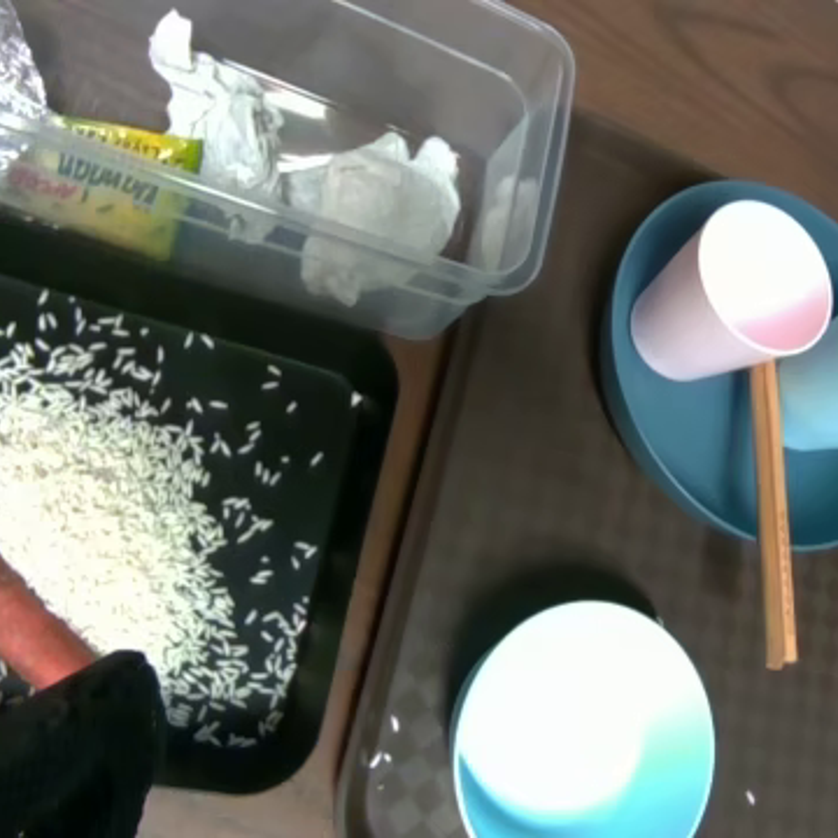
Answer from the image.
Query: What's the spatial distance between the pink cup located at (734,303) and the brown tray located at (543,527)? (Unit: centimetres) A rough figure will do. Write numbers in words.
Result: Fourteen centimetres.
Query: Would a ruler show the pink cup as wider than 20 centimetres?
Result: Nope.
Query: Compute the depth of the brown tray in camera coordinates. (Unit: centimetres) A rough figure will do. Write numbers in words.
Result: Thirty-eight centimetres.
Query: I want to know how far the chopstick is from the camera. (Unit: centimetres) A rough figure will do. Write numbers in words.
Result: Thirty-three centimetres.
